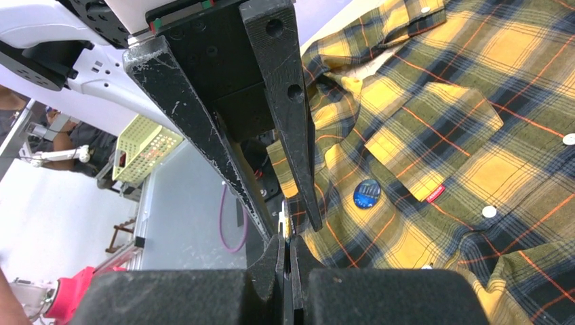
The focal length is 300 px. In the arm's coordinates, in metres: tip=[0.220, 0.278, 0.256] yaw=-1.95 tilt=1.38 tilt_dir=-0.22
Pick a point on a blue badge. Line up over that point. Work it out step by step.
Blue badge: pixel (367, 193)
Going straight down, the gripper lands at: (438, 299)
Error right in the picture ~ -0.055 m
Error up in the picture ~ 0.143 m
Picture right, in the arm's axes = (cos(yaw), sin(yaw)) = (cos(-1.95), sin(-1.95)) = (-0.370, -0.929)
Picture up, in the arm's axes = (-sin(yaw), cos(yaw)) = (0.929, -0.370)
Move = error right * picture right + error up * picture up = -0.055 * (-0.370, -0.929) + 0.143 * (0.929, -0.370) = (0.153, -0.002) m
New position = tip + move = (0.220, 0.278) + (0.153, -0.002) = (0.373, 0.276) m
Length of the move = sqrt(0.153**2 + (-0.002)**2) = 0.153 m
Lined up already (within 0.02 m)? 0.153 >= 0.02, so no
